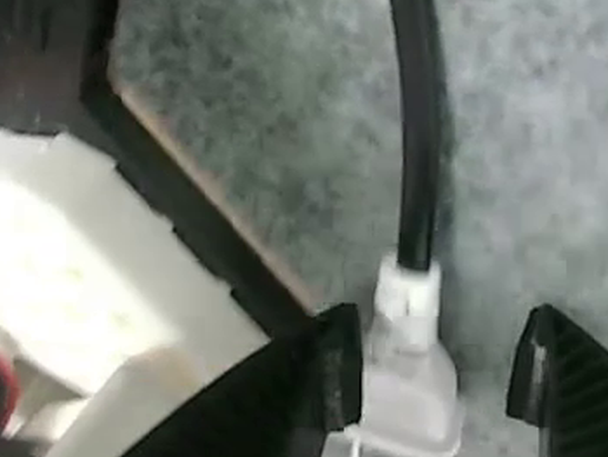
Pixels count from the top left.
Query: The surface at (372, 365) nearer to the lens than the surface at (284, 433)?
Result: no
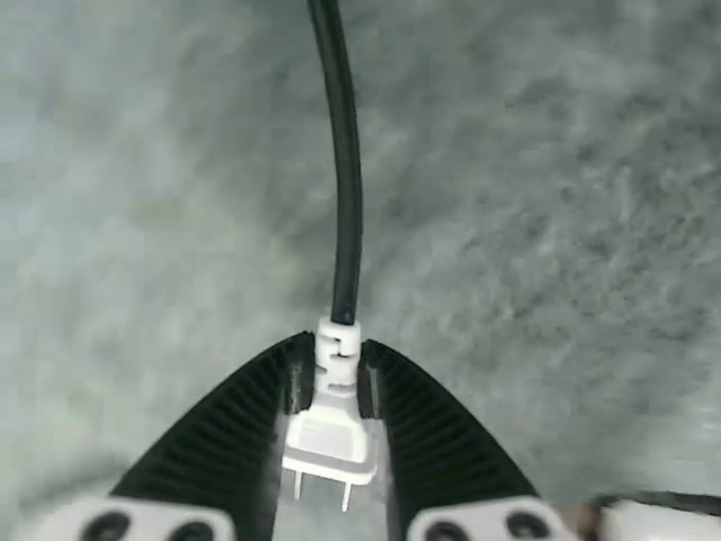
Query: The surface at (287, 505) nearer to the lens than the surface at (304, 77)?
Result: no
